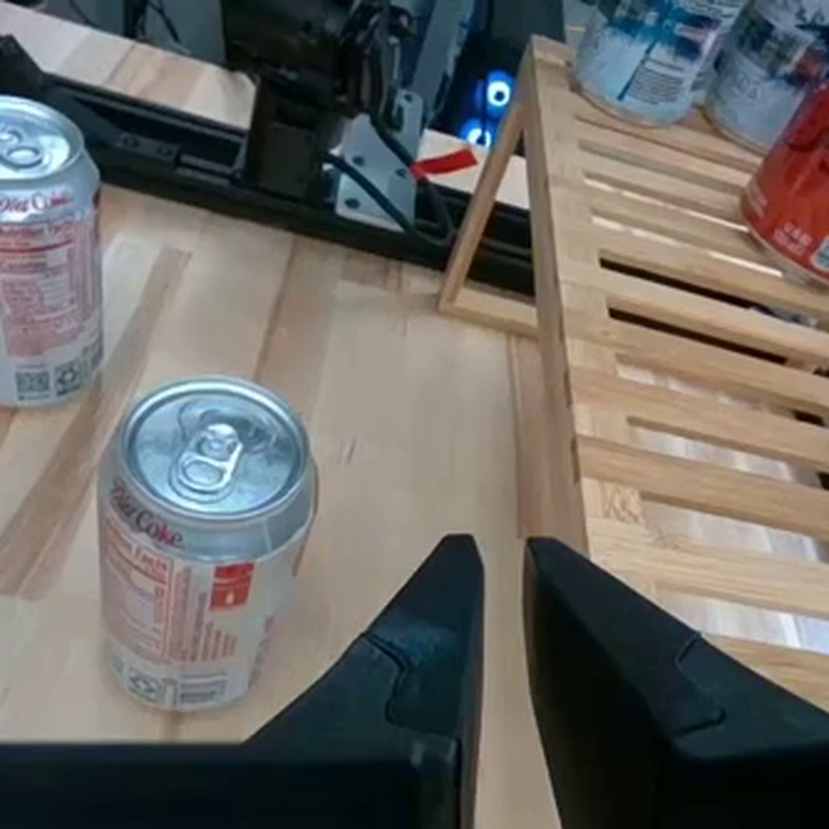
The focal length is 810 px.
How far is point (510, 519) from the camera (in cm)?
40.8
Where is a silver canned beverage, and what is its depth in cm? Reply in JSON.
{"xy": [775, 50], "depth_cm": 34.5}
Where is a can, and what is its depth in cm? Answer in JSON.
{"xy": [3, 165], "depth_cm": 28.9}
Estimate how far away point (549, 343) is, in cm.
25.1
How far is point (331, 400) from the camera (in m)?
0.426
